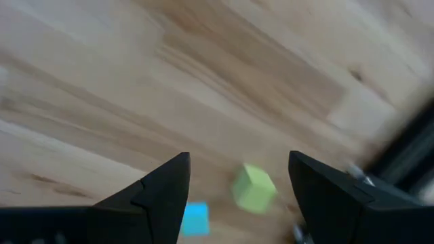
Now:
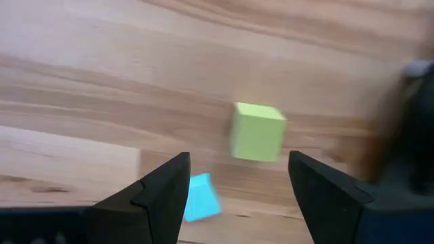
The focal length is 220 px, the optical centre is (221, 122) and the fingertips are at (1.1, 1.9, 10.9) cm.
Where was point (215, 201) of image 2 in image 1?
[208, 225]
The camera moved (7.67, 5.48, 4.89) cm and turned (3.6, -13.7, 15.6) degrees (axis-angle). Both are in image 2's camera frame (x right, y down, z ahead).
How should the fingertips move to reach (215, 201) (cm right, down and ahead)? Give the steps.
Same point in image 1: (208, 225)
Lens distortion: small
Without the rotation = (208, 225) rotated by (-3.6, 13.7, -15.6) degrees = (293, 238)
Shift in x = 293 - 215 = 78 px
Pixels from centre = 293 - 221 = 72 px
Depth = (focal length * move right - pixels from centre * move ahead) / shift = (220 * 7.67 - 72 * 4.89) / 78 = (1687.4 - 352.08) / 78 = 1335.32 / 78 = 17.1 cm
Right of the camera = (x - centre x) * depth / focal length = (215 - 221) * 17.1 / 220 = -0.5 cm
Down from the camera = (y - centre y) * depth / focal length = (201 - 122) * 17.1 / 220 = 6.1 cm
From the fingertips = (right, down, depth) - fingertips = (-0.5, 6.1, 17.1) - (1.1, 1.9, 10.9) = (-1.6, 4.2, 6.2) cm
Between the fingers? no
